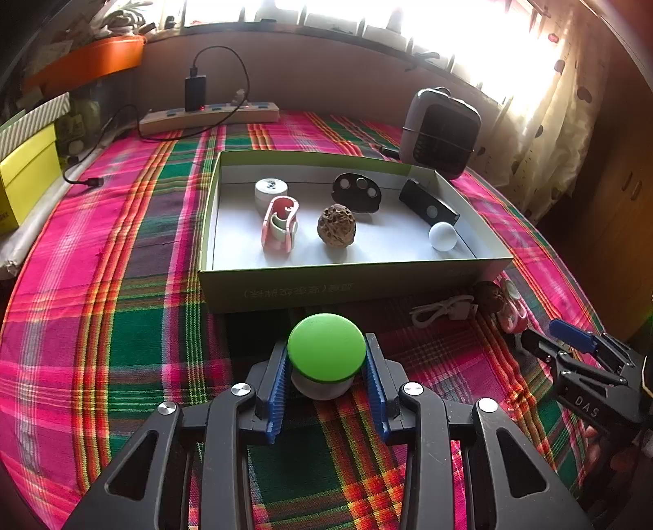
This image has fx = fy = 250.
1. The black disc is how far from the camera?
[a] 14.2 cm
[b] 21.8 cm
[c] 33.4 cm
b
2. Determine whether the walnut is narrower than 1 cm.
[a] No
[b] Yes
a
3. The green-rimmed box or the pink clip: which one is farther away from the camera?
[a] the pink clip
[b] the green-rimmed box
a
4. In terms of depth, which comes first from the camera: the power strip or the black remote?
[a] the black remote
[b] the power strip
a
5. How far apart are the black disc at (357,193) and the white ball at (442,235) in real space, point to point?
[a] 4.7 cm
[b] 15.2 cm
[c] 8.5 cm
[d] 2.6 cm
c
